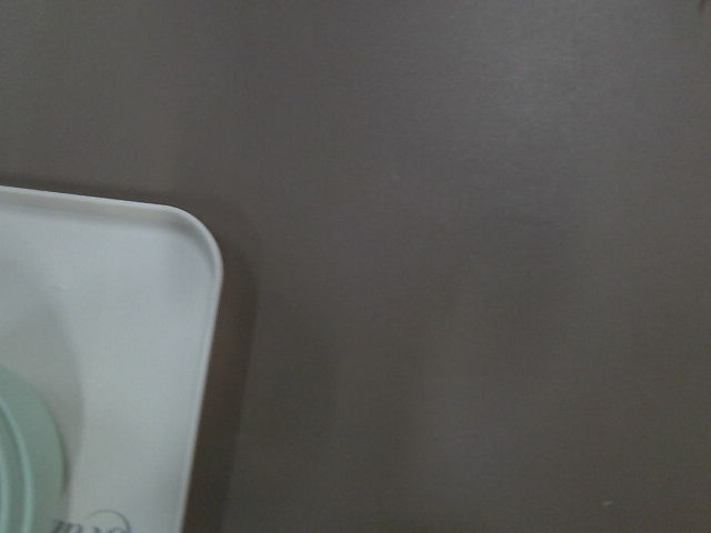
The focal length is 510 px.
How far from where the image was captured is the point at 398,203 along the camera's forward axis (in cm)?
26.3

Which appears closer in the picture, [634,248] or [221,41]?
[634,248]

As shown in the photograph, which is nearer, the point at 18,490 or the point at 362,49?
the point at 18,490

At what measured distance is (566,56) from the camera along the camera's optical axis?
26.2 cm

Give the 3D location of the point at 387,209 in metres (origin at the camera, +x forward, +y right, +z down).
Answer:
(0.264, 0.016, -0.029)

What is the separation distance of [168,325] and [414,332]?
12.7 cm

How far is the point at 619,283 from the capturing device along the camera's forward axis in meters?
0.253

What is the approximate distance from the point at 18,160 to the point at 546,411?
0.309 m

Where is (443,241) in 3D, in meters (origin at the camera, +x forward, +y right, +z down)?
(0.261, 0.044, -0.012)

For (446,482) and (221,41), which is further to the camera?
(221,41)

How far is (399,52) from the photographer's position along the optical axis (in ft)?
0.880

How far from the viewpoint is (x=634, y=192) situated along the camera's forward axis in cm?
25.5

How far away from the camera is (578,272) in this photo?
25.5 cm

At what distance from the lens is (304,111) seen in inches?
10.63

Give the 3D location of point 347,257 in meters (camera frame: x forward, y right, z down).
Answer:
(0.264, -0.005, -0.004)

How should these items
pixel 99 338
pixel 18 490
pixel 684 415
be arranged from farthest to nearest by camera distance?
pixel 99 338 → pixel 684 415 → pixel 18 490

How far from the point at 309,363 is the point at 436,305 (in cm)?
7.1

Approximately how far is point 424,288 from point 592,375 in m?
0.092

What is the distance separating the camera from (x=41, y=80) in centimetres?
28.3

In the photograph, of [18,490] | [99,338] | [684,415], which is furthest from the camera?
[99,338]

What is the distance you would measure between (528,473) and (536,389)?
0.041 metres

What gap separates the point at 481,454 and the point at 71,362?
216 mm

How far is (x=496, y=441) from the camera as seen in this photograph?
0.253 meters
